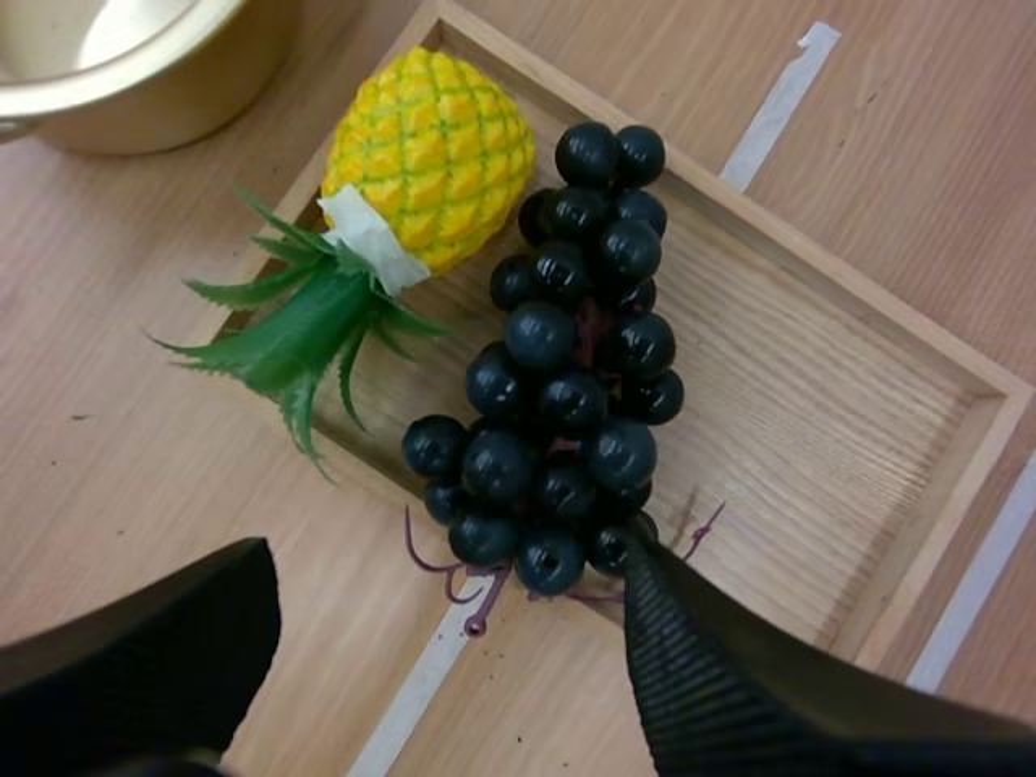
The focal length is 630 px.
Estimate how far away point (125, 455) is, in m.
0.231
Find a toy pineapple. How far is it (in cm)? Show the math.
Pixel: (429, 154)
Endpoints: (253, 389), (482, 75)
Apparent span = √((482 − 253)² + (389 − 75)²) = 389 px
Real span ≈ 11.3 cm
Distance = focal length × real span / apparent span = 630 × 11.3 / 389 = 18.3 cm
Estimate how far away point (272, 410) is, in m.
0.212
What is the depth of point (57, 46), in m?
0.236
